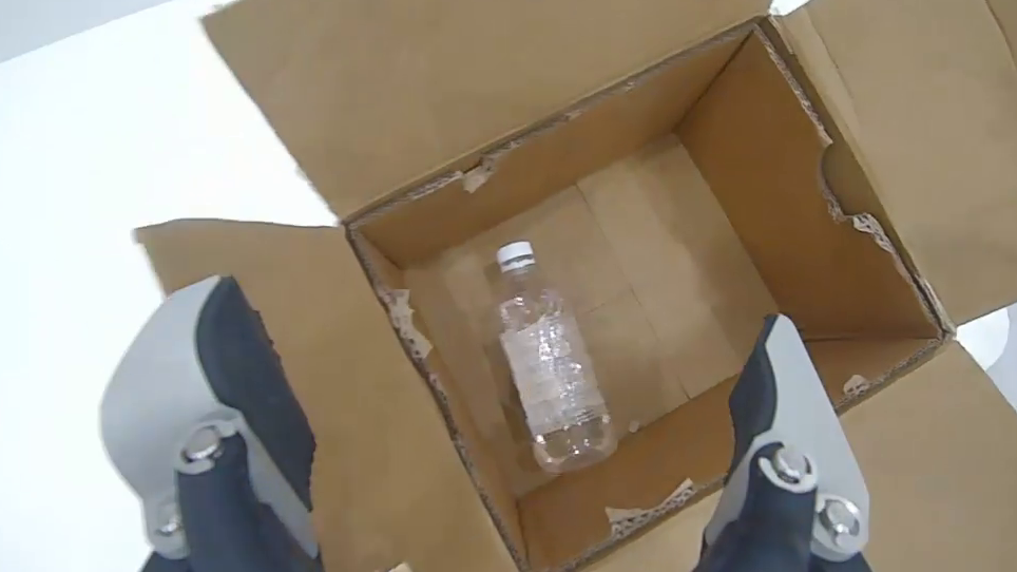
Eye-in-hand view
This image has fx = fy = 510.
Do you know how wide the bottle is, in millimetres? A rough figure will do. Just the number. 60
Compute the real length of the bottle. In millimetres, please. A rough figure will do. Just the number. 188
What's the distance between the bottle at column 542, row 345 and the cardboard box at column 561, row 62, in millimetres? A rough figure will do. Just the number. 205
I need to know which of the bottle and the cardboard box is farther from the camera. bottle
